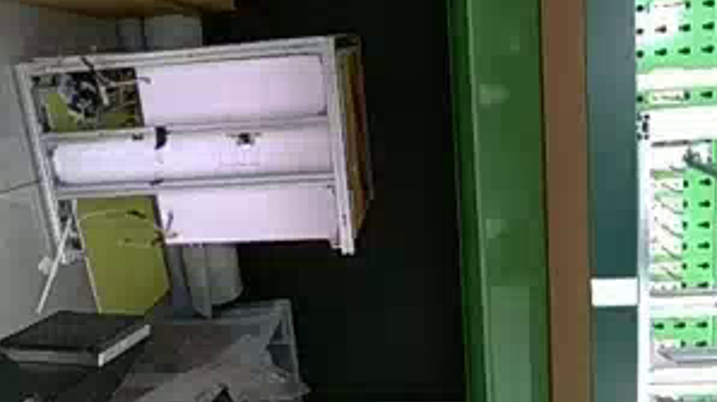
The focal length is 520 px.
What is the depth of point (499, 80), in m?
0.445
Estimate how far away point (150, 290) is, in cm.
113.1
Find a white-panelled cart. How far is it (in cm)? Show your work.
Pixel: (234, 90)
Opposite edges: (188, 52), (203, 244)
Size in the image = √((203 - 188)² + (244 - 52)²) = 193 px
Physical size ≈ 33.3 cm
Depth = focal length · physical size / size in the image = 520 · 33.3 / 193 = 89.7 cm
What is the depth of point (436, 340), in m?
1.342
